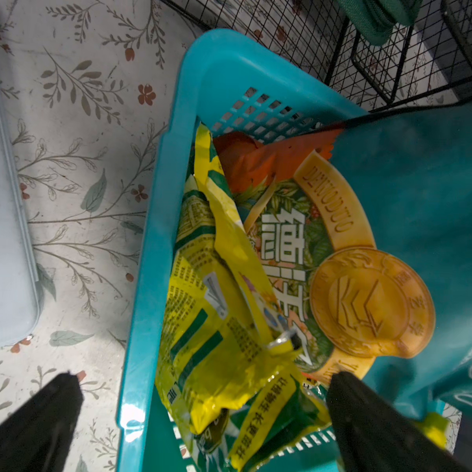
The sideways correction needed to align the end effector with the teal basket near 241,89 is 3cm to the right.
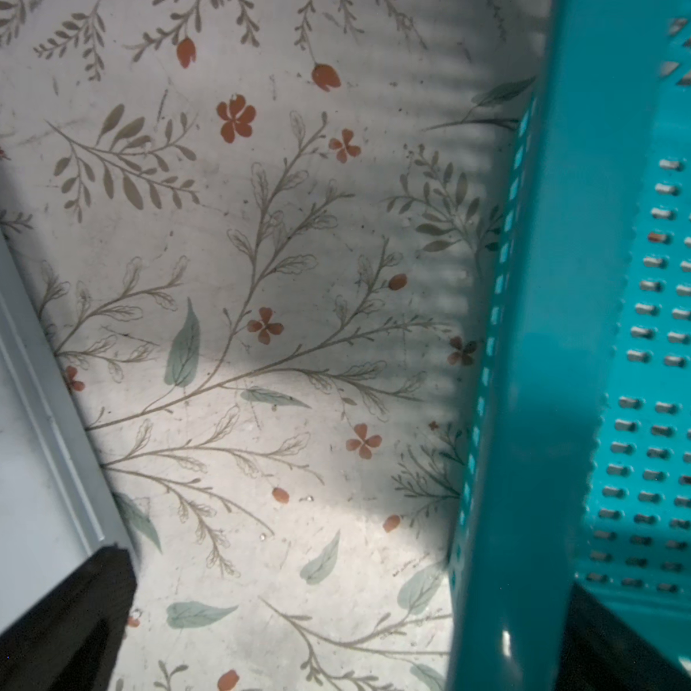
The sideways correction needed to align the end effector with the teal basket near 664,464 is 14cm to the right.
